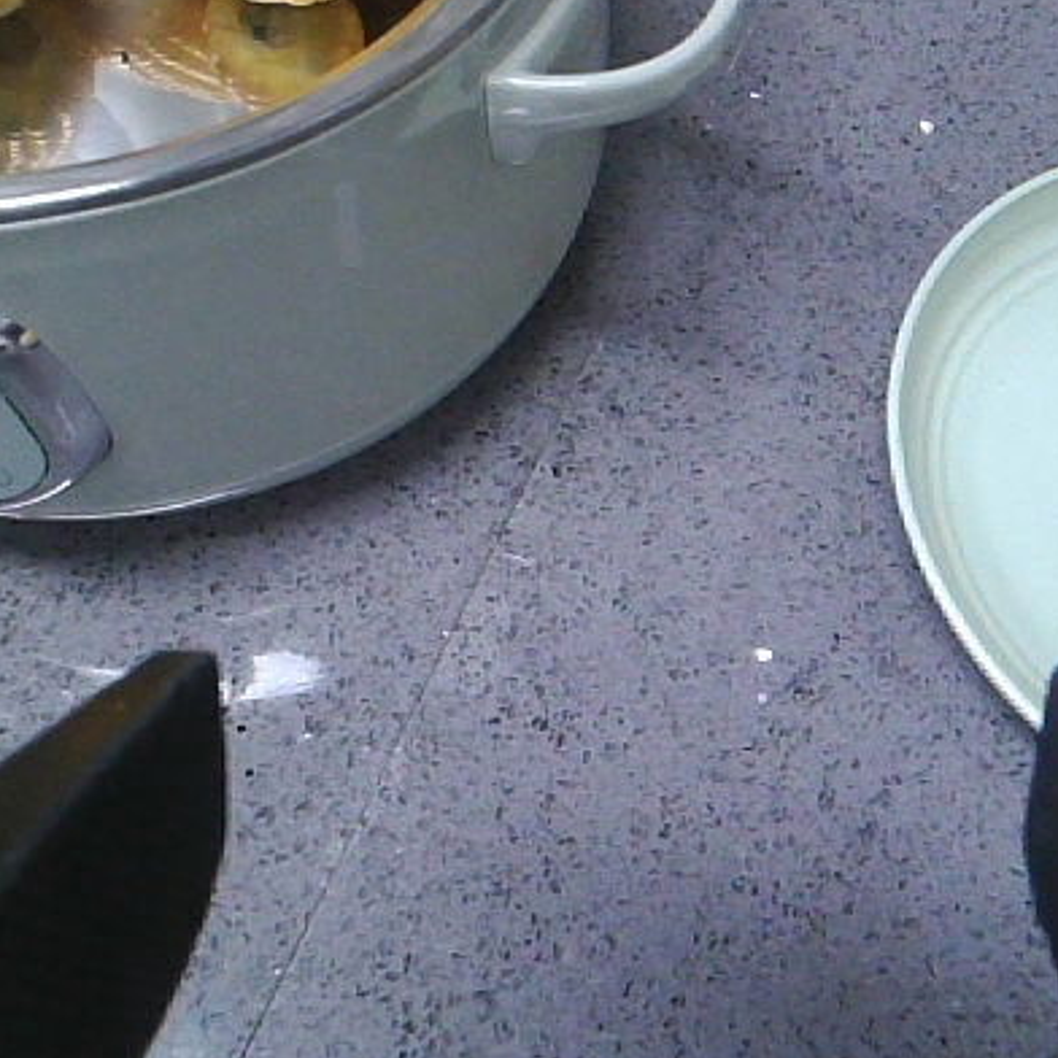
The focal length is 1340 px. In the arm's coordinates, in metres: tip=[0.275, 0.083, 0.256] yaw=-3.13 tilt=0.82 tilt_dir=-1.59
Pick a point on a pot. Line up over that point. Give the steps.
Pot: pixel (165, 298)
Where the gripper would land: (589, 946)
Error right in the picture ≈ -0.082 m
Error up in the picture ≈ 0.100 m
Picture right, in the arm's axes = (cos(yaw), sin(yaw)) = (cos(-3.13), sin(-3.13)) = (-1.000, -0.012)
Picture up, in the arm's axes = (-sin(yaw), cos(yaw)) = (0.012, -1.000)
Move = error right * picture right + error up * picture up = -0.082 * (-1.000, -0.012) + 0.100 * (0.012, -1.000) = (0.083, -0.099) m
Target = tip + move = (0.275, 0.083) + (0.083, -0.099) = (0.358, -0.016) m
Length of the move = sqrt(0.083^2 + (-0.099)^2) = 0.129 m
Lined up already (within 0.02 m)? 0.129 >= 0.02, so no
